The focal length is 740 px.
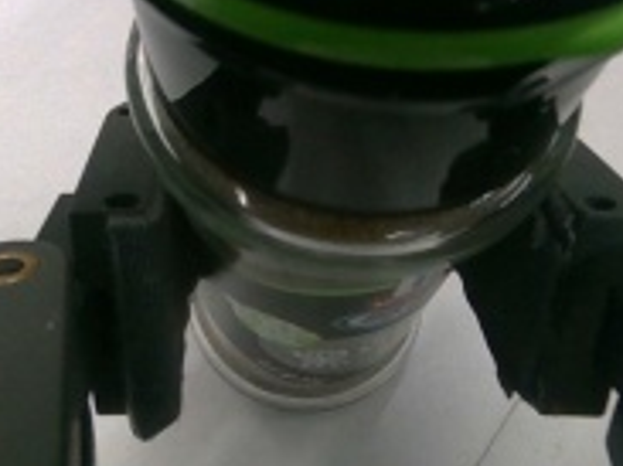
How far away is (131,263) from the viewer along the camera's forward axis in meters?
0.063

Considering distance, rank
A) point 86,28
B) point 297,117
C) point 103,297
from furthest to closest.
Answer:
1. point 86,28
2. point 103,297
3. point 297,117

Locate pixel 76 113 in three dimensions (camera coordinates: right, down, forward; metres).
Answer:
(-0.050, -0.025, 0.154)

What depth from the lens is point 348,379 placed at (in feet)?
0.365

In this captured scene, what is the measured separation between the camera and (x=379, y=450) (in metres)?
0.131

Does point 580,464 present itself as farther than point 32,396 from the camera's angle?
Yes

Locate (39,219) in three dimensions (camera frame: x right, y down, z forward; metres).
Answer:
(-0.054, -0.003, 0.144)

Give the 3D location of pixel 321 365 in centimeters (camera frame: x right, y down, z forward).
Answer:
(0.1, 1.8, 10.0)

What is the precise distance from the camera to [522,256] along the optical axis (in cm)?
6.9

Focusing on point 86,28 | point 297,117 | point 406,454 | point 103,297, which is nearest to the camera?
point 297,117

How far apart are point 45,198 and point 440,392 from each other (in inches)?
3.35

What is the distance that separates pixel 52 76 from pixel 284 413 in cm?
8.7

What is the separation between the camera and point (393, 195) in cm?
5.3

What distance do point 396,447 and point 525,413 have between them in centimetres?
2.5

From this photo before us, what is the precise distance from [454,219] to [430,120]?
1.7 centimetres

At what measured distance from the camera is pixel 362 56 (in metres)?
0.036

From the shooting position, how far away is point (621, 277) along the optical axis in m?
0.065

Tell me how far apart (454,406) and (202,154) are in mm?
93

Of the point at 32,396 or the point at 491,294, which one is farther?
the point at 491,294

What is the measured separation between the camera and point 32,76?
0.157 metres

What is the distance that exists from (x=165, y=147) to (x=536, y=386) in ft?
0.133

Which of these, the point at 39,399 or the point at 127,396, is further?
the point at 127,396

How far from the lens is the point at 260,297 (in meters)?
0.074
